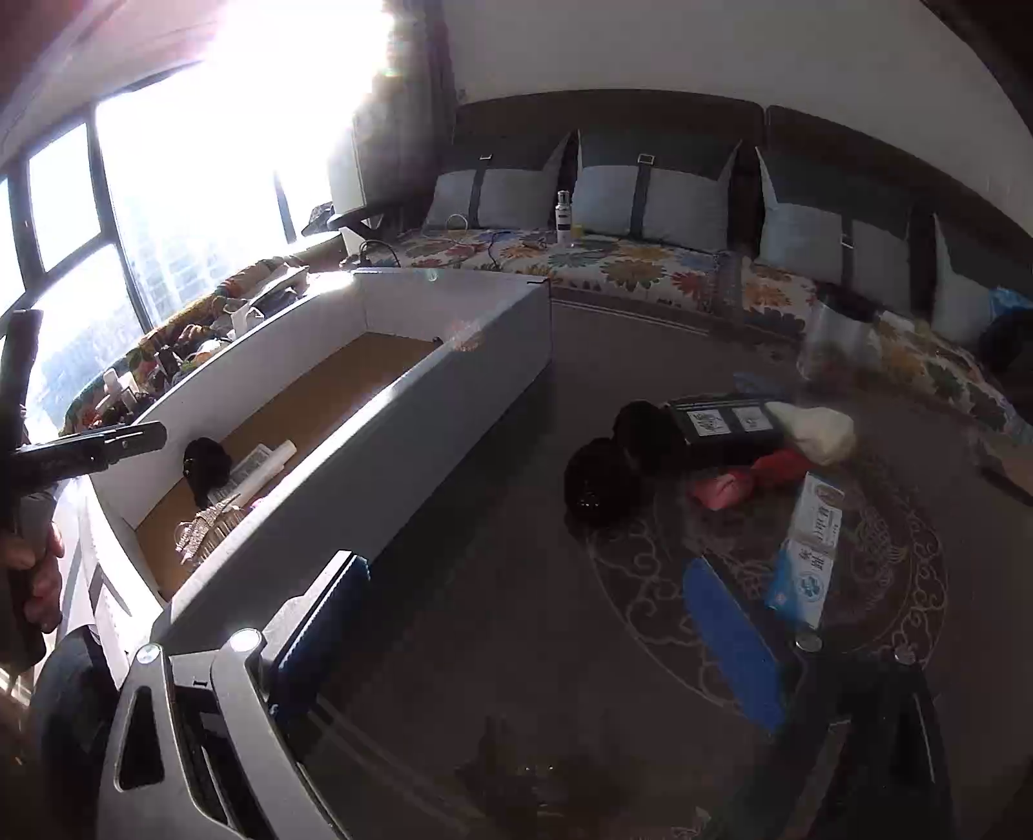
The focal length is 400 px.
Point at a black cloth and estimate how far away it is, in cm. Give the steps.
Position in the image: (607, 479)
Opposite edges: (570, 457), (624, 525)
Apparent size = √((624 − 570)² + (525 − 457)²) = 87 px
True size ≈ 6.5 cm
Distance = focal length × true size / apparent size = 400 × 6.5 / 87 = 29.9 cm
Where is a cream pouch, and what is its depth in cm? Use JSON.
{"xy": [814, 429], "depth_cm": 28.4}
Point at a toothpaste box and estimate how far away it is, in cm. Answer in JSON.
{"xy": [810, 548], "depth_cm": 21.9}
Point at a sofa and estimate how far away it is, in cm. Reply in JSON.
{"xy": [645, 258], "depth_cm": 97.7}
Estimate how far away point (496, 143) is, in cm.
126.8
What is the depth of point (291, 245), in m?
1.43
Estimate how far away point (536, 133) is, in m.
1.23
